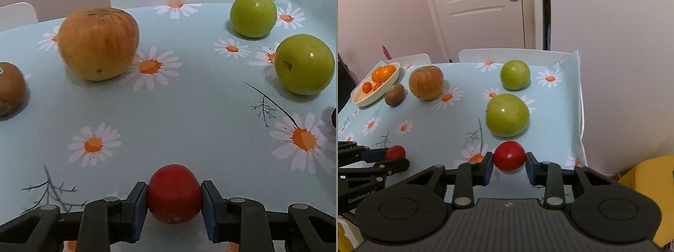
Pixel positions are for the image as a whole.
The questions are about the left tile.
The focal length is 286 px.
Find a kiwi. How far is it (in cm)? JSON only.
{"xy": [1, 90], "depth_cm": 21.3}
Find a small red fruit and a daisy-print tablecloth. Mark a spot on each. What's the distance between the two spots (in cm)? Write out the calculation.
Small red fruit: pixel (174, 194), depth ≈ 13.9 cm
Daisy-print tablecloth: pixel (198, 119), depth ≈ 22.8 cm
Difference in the image plane ≈ 4.3 cm
Depth difference = 22.8 - 13.9 = 8.9 cm
Distance = sqrt(difference in the image plane^2 + depth difference^2) = sqrt(4.3^2 + 8.9^2) = 9.9 cm
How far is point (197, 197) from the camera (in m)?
0.142
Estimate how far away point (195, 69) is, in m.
0.271
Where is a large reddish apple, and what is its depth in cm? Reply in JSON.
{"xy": [99, 44], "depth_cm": 21.9}
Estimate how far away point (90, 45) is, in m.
0.218
